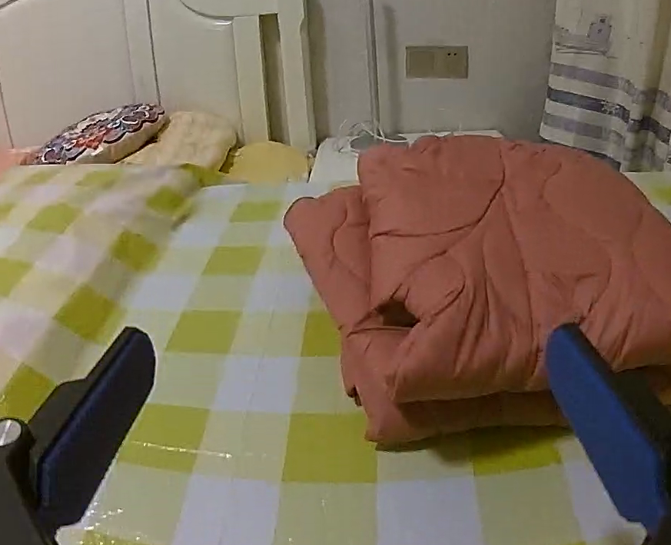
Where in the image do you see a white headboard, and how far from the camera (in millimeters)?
(99, 31), 1171 millimeters

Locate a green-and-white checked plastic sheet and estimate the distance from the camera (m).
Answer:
[230, 354], 0.382 m

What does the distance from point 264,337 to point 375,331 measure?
0.115 meters

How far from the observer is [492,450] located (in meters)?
0.287

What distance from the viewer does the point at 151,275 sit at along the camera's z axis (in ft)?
1.574

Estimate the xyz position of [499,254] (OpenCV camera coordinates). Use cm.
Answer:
(11.3, -1.0, 31.5)

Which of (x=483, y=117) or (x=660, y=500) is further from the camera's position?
(x=483, y=117)

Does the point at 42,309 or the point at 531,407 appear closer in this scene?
the point at 531,407

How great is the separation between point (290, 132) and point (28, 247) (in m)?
0.960

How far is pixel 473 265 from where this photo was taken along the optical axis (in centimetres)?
30.4

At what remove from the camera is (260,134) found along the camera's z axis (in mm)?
1312

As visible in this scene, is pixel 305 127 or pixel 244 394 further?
pixel 305 127

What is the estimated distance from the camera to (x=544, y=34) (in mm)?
1144

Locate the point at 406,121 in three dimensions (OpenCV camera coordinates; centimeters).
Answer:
(20.5, -42.9, 130.9)

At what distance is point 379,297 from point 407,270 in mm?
27

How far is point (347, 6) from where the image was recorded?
1.148 metres

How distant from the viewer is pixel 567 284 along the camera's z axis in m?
0.287

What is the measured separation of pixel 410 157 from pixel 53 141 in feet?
3.447

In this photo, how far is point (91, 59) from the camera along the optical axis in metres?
1.219
